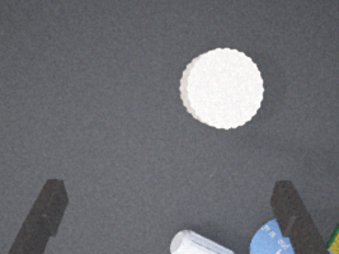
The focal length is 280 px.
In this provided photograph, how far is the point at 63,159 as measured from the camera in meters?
0.184

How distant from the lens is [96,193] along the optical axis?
19.1 cm

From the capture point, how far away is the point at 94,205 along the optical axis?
7.55 inches

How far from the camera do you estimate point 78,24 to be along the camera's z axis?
0.175 metres

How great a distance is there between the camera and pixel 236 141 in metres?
0.205

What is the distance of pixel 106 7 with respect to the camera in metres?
0.177

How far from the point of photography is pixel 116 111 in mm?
187

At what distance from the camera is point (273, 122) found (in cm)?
20.9
